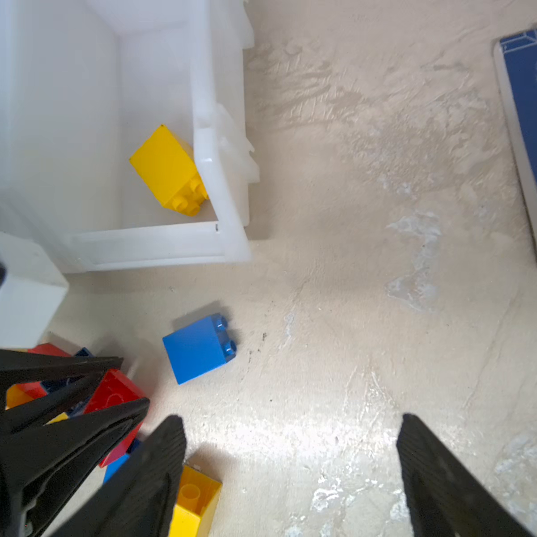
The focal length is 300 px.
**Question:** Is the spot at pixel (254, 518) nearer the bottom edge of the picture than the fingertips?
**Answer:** Yes.

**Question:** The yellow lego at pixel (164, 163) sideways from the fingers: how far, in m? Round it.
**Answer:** Roughly 0.08 m left.

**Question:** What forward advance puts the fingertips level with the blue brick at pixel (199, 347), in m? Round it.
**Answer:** 0.09 m along the approach axis.

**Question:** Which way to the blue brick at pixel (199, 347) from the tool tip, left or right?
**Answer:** Left, I think.

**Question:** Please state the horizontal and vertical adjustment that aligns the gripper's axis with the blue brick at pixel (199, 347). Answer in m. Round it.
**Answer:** It's 0.06 m left and 0.05 m down.

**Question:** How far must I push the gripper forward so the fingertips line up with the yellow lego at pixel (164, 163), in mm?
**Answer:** 133 mm along the approach axis.

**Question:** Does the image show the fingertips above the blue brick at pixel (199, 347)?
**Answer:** No.

